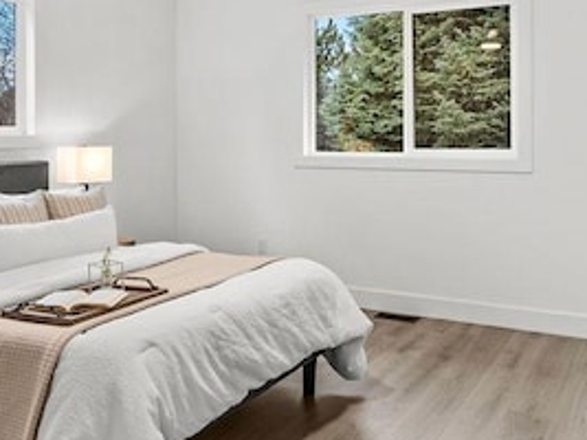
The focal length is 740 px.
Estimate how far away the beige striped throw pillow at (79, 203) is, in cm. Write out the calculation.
Edges: (45, 206), (107, 199)
Real span ≈ 34.5 cm
Apparent span = √((107 - 45)² + (206 - 199)²) = 62 px
Depth = focal length · real span / apparent span = 740 · 34.5 / 62 = 411.8 cm
